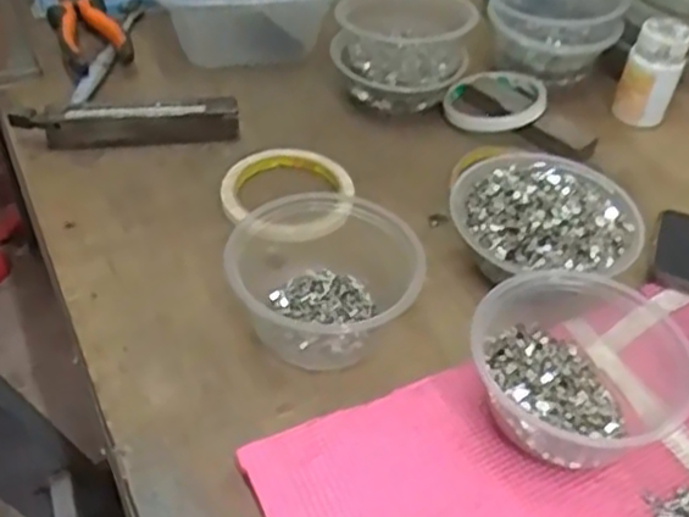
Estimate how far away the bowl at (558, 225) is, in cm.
53.6
